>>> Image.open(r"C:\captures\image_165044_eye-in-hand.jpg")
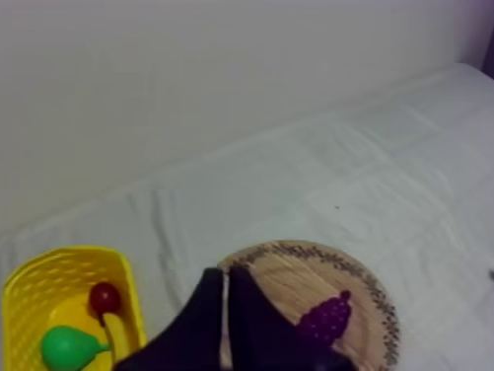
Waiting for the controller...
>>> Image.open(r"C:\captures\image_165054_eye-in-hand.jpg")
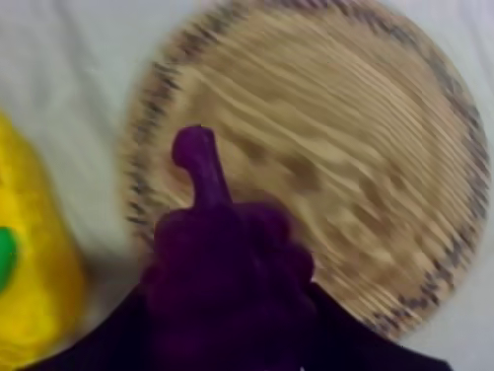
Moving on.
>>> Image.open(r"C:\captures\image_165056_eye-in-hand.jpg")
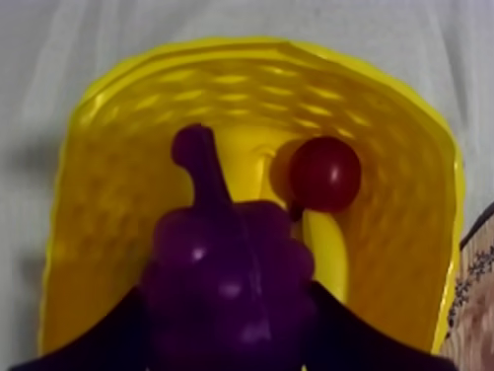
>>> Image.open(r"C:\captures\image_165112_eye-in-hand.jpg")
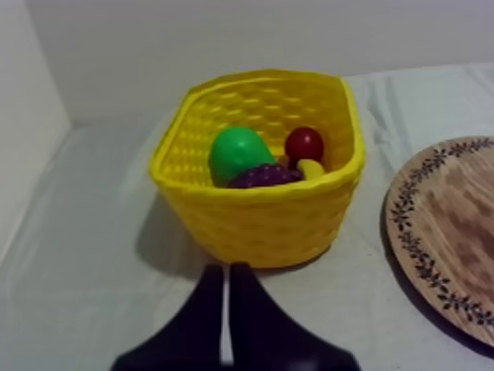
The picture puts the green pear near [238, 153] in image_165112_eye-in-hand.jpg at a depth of 39.5 cm.
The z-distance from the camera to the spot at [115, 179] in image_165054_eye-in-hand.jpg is 32.6 cm.
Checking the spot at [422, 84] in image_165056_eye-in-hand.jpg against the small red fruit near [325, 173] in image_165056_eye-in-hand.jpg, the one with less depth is the small red fruit near [325, 173] in image_165056_eye-in-hand.jpg.
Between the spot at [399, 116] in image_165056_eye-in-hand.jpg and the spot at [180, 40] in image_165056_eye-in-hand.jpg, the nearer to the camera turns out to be the spot at [399, 116] in image_165056_eye-in-hand.jpg.
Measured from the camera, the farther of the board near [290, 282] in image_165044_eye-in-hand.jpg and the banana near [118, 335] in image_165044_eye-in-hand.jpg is the board.
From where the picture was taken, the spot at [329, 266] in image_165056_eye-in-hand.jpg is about 24.5 cm away.
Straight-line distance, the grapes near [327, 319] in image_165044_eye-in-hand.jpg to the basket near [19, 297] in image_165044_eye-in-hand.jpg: 44.0 cm.
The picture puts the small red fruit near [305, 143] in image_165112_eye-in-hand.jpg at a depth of 45.4 cm.
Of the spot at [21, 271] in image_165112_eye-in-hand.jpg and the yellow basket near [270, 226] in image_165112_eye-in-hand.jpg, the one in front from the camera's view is the yellow basket near [270, 226] in image_165112_eye-in-hand.jpg.
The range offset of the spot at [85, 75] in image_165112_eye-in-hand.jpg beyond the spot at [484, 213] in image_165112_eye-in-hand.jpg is 29.8 cm.
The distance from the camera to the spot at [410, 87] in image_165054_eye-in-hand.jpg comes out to 31.0 cm.
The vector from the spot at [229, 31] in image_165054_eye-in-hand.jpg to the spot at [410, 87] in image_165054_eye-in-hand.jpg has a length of 17.0 cm.
